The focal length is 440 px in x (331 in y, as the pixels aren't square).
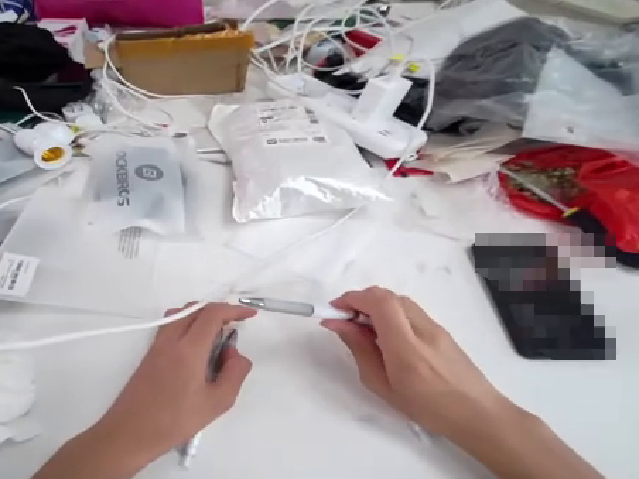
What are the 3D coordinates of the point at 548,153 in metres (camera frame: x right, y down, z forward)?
(0.253, -0.125, 0.596)

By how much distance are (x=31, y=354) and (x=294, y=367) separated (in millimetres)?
225

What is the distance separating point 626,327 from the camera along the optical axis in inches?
18.10

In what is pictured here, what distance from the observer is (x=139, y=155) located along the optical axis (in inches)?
18.79

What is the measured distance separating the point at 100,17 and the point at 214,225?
61.4cm

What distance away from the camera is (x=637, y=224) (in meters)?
0.487

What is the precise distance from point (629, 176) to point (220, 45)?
0.506 meters

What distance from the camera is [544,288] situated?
47.6cm

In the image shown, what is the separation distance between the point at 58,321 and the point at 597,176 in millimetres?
570

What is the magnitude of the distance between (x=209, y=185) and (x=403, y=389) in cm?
35.2

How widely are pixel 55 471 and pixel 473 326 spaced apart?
380 millimetres

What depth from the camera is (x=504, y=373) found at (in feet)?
1.388

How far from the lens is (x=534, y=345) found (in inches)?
17.14

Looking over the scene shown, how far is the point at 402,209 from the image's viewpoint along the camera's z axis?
1.778 ft

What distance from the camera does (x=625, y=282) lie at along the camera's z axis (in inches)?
19.47

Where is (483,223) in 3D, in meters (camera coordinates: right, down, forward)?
(0.176, -0.018, 0.553)

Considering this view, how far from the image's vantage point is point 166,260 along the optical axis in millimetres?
424

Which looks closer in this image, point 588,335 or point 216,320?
point 216,320

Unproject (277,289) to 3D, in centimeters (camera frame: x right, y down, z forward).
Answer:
(-4.2, 6.4, 41.9)
